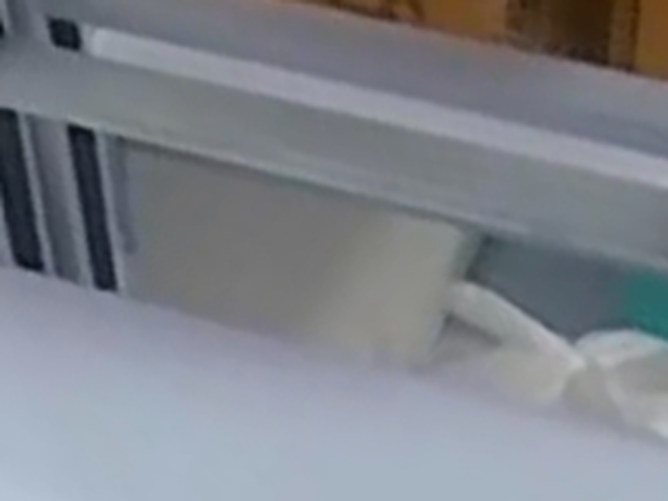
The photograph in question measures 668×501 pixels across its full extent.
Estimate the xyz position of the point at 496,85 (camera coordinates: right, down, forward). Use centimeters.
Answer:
(6.8, -7.0, 84.2)

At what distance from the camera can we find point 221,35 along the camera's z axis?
2.926ft

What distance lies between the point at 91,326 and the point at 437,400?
15.6cm

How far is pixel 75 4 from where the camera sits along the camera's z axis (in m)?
0.903

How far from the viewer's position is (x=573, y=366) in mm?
1605

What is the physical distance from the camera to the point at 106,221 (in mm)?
1018

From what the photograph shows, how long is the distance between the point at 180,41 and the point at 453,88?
13.0cm

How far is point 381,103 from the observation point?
33.22 inches

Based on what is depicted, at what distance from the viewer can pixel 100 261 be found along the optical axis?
1.019 m

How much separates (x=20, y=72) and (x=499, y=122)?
0.696 ft

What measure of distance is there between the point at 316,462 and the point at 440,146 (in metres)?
0.158

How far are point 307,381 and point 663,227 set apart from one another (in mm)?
184

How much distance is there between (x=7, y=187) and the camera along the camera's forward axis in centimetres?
90.4

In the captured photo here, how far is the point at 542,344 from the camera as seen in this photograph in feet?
5.318

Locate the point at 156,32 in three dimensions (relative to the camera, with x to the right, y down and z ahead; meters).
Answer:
(-0.080, -0.098, 0.899)

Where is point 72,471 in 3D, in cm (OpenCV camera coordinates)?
(-11.4, 9.6, 86.1)

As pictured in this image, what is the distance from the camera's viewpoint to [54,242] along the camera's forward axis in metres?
0.958
